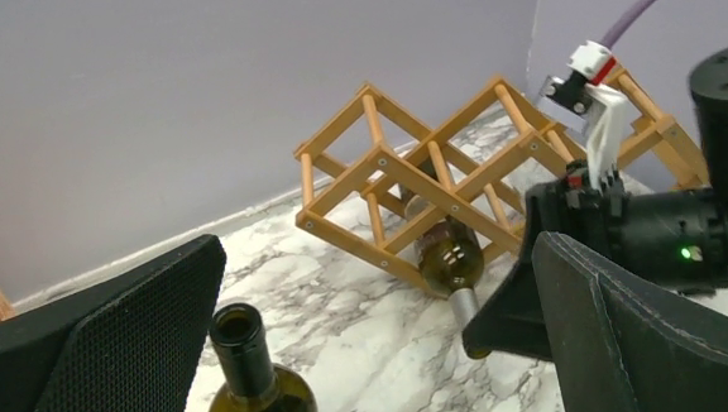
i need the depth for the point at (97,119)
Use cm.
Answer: Close to 62.9 centimeters.
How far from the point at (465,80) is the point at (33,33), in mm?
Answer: Best guess: 631 millimeters.
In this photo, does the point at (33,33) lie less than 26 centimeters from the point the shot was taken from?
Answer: No.
